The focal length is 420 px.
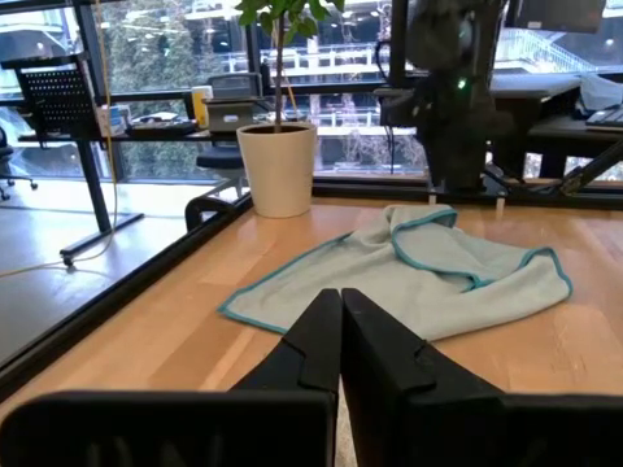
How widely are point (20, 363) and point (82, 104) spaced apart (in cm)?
208.8

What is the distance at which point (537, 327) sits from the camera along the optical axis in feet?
1.281

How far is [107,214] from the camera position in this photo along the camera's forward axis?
10.266 feet

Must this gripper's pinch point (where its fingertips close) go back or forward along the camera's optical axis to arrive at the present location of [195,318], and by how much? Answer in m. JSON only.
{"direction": "forward", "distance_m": 0.317}

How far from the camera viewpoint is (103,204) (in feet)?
9.892

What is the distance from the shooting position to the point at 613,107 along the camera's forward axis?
1038 millimetres

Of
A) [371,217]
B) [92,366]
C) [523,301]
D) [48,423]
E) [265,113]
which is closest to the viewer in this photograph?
[48,423]

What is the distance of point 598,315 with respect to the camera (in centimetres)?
40.2

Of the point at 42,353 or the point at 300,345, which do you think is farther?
the point at 42,353

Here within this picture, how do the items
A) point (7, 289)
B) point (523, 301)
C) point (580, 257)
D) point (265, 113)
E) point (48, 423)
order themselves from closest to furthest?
1. point (48, 423)
2. point (523, 301)
3. point (580, 257)
4. point (265, 113)
5. point (7, 289)

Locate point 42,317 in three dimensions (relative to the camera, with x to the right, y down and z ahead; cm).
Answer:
(-143.9, 44.7, 218.7)

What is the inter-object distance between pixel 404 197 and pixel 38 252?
3.074 metres

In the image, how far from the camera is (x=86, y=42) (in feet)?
10.485

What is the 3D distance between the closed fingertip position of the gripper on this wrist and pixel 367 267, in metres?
0.388

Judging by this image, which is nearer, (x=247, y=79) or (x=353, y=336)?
(x=353, y=336)

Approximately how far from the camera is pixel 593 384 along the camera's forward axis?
0.320 metres

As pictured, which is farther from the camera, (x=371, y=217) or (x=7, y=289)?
(x=7, y=289)

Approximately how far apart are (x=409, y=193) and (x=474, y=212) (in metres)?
0.117

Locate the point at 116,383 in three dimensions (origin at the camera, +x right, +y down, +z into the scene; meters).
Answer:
(-0.161, 0.124, 0.340)

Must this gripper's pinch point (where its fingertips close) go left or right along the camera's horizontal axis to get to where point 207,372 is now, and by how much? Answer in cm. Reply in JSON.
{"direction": "left", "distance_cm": 9.6}

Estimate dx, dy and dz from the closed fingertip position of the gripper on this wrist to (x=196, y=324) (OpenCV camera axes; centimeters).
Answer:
(-12.3, 7.1, 30.7)

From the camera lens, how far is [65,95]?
208.3 centimetres

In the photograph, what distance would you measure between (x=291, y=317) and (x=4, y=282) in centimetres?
289.5

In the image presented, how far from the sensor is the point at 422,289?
45.3 cm

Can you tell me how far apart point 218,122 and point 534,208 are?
5.144 ft

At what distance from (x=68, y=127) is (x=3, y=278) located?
119.2 cm

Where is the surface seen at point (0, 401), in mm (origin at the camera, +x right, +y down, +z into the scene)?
(-248, 134, 324)
